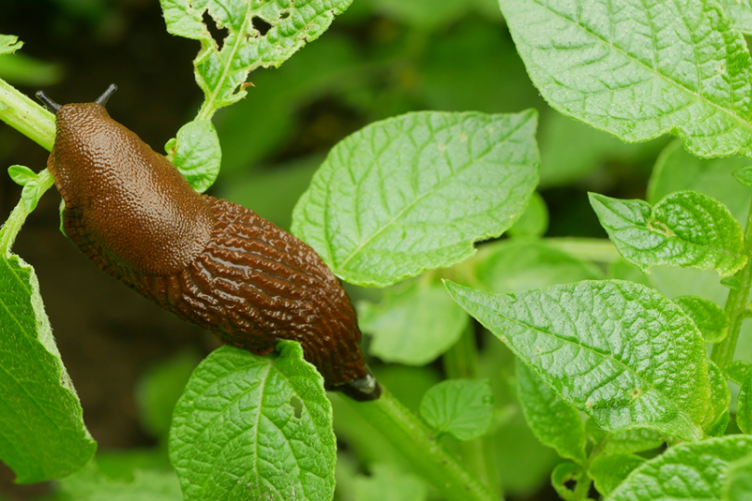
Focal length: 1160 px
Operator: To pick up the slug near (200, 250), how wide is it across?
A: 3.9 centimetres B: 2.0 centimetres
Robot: B
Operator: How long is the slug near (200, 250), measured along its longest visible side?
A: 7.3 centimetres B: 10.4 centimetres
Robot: A
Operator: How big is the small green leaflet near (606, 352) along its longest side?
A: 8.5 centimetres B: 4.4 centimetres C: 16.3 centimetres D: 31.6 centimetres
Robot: B
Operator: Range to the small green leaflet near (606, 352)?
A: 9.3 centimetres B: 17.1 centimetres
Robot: B
